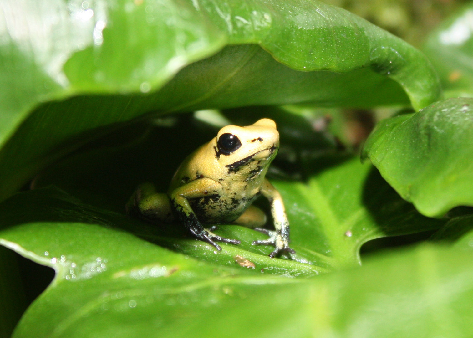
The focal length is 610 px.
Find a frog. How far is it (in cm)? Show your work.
Pixel: (221, 188)
Edge pixels: (129, 213), (274, 158)
Size in pixels = √((274 - 129)² + (213 - 158)²) = 155 px
True size ≈ 3.7 cm
Distance = focal length · true size / size in pixels = 610 · 3.7 / 155 = 14.6 cm
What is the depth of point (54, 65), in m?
0.104
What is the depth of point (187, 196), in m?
0.147
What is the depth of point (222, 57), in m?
0.125
